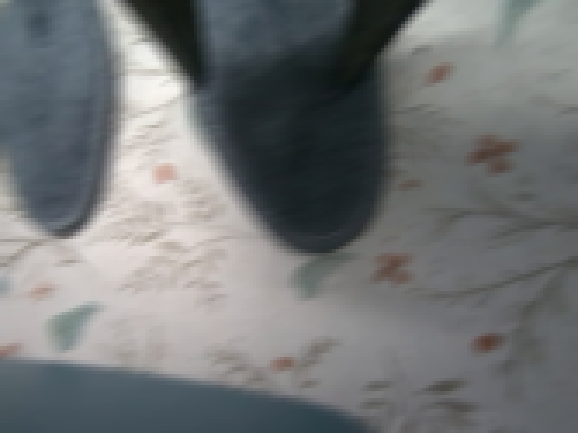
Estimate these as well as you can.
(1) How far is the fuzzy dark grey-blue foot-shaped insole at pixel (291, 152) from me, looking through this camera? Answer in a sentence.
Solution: The fuzzy dark grey-blue foot-shaped insole at pixel (291, 152) is at a depth of 10.1 cm.
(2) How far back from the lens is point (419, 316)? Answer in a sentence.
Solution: Point (419, 316) has a depth from the camera of 9.3 cm.
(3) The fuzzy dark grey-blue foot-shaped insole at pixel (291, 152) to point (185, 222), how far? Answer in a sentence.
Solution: As the crow flies, the fuzzy dark grey-blue foot-shaped insole at pixel (291, 152) to point (185, 222) is 5.8 cm.
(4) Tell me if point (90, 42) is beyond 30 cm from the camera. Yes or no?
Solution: No
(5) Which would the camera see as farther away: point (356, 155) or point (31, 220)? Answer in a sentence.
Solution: Of point (356, 155) and point (31, 220), the one farther from the camera is point (31, 220).
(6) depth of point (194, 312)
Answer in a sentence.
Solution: Point (194, 312) lies at roughly 10.7 cm from the camera.
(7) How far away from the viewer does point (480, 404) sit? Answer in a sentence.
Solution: The distance between the lens and point (480, 404) is 8.7 cm.
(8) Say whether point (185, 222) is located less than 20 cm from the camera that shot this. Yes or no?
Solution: Yes
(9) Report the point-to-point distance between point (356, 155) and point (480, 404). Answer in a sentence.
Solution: The distance from point (356, 155) to point (480, 404) is 9.3 cm.
